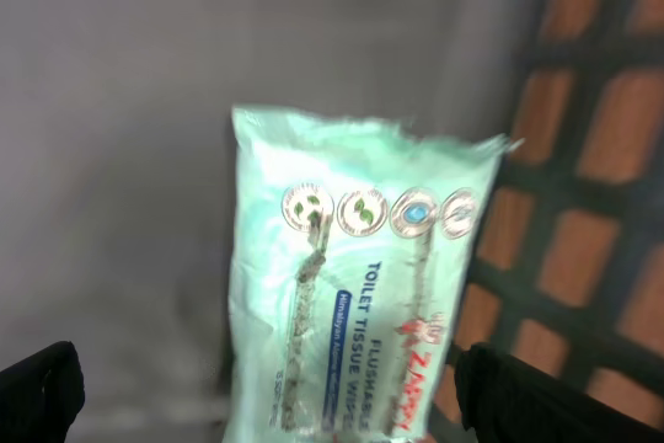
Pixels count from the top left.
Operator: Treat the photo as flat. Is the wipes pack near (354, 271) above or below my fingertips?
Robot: The wipes pack near (354, 271) appears above the fingertips in the photo.
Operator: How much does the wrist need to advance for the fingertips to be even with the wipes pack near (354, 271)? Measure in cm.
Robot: Around 3.3 cm to go.
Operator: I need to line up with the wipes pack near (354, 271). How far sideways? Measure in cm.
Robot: My estimate is 2.6 cm right.
